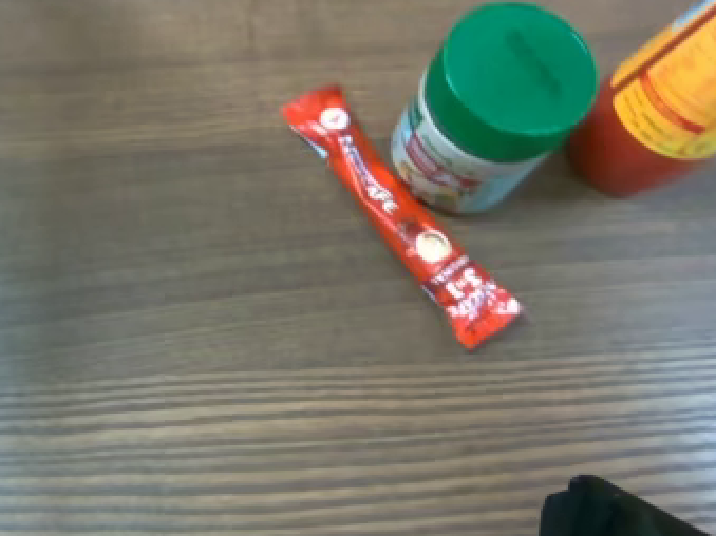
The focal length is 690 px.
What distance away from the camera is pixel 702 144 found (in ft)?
1.10

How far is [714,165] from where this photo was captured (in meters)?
0.41

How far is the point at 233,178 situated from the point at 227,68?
0.219ft

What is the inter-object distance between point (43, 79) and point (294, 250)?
16.5cm

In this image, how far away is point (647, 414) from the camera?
0.35m

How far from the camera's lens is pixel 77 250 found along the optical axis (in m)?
0.32

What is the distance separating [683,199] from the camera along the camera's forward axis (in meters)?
0.40

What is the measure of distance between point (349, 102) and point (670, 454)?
23.3 cm

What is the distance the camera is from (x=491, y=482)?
0.33m

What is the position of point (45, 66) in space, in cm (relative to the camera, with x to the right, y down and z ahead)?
(-16.9, -11.0, 34.9)

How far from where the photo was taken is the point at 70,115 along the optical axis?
343mm

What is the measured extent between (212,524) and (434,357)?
129 mm

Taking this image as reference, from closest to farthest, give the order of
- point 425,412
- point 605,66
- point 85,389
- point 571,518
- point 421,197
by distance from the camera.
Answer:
point 571,518 → point 85,389 → point 425,412 → point 421,197 → point 605,66

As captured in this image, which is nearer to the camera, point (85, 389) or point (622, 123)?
point (85, 389)

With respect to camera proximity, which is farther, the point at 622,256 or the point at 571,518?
the point at 622,256

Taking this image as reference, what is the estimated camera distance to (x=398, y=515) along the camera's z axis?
1.028 ft

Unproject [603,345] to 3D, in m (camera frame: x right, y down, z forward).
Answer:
(0.117, 0.038, 0.360)

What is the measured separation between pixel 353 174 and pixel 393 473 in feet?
0.48

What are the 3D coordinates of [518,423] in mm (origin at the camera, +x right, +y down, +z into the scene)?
(73, 73, 338)

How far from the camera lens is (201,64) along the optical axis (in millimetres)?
367

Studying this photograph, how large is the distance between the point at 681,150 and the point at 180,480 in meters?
0.27

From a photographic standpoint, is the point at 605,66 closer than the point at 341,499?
No

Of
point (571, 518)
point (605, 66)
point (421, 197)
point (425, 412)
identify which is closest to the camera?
point (571, 518)
